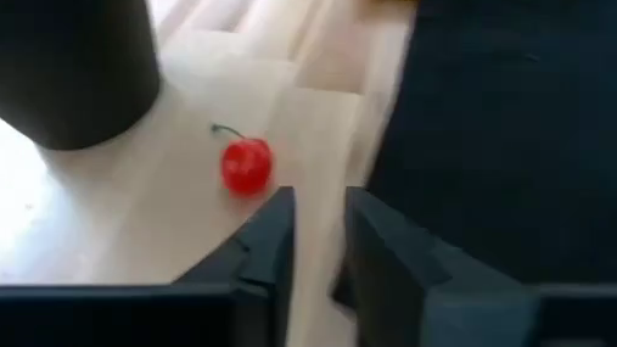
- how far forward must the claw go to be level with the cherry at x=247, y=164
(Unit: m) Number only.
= 0.055
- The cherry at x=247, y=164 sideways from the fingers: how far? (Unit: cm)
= left by 2.8
